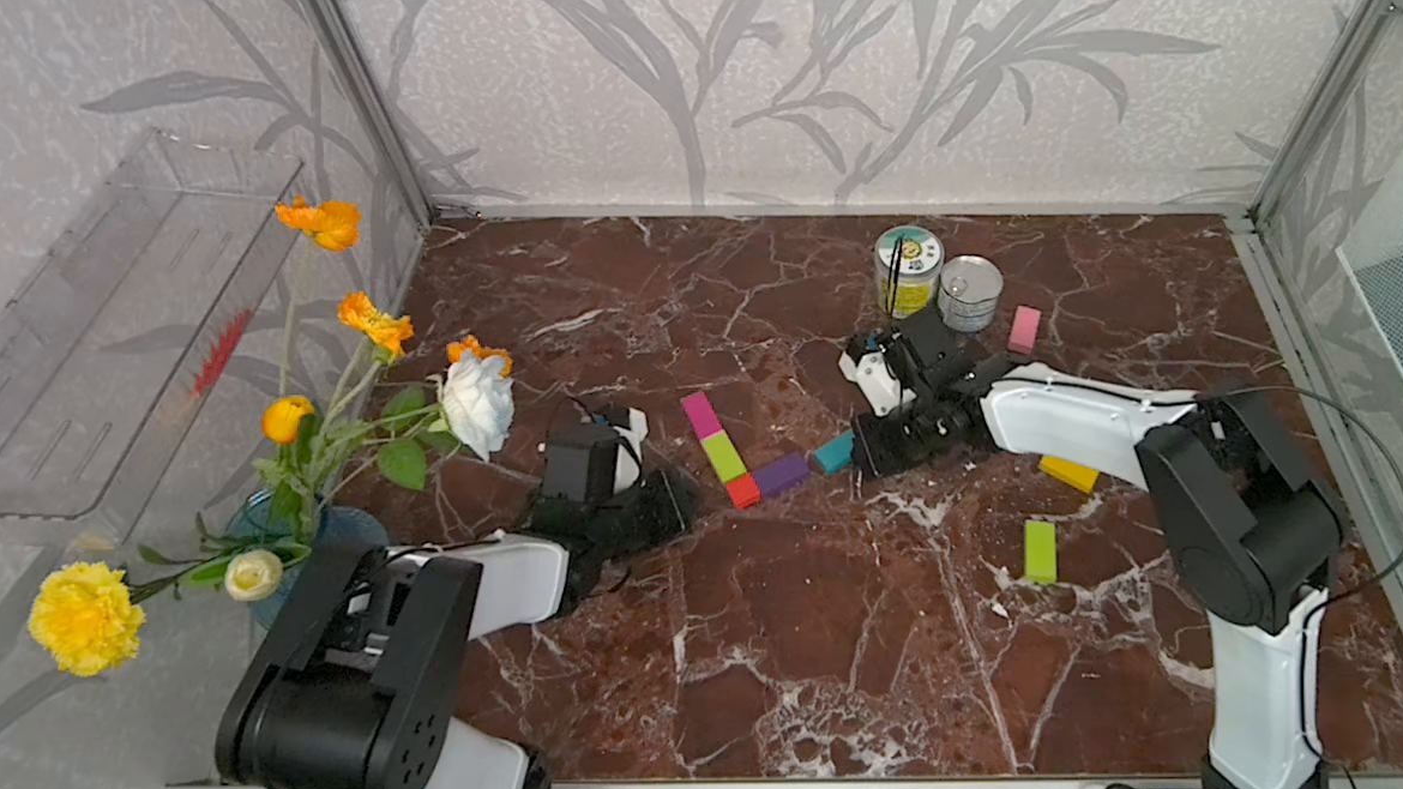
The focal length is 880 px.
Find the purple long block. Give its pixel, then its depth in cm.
(793, 470), 97.5 cm
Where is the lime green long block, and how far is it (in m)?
(730, 464), 0.973 m
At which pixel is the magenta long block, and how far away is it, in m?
(703, 416), 1.006 m
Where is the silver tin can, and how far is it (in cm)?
(969, 289), 107.5 cm
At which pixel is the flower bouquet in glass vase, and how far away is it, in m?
(88, 616), 0.593 m
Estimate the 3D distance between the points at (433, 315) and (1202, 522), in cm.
93.3
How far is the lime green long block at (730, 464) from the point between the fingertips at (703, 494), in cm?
4.8
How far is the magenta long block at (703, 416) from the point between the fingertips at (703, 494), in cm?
9.8
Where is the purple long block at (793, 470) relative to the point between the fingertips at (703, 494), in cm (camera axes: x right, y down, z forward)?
9.6, -1.9, 3.2
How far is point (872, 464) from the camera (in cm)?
86.5
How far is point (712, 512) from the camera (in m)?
0.951
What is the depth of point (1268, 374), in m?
1.069
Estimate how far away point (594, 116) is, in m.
1.154
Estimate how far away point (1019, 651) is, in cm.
85.4
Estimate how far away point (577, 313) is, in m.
1.121
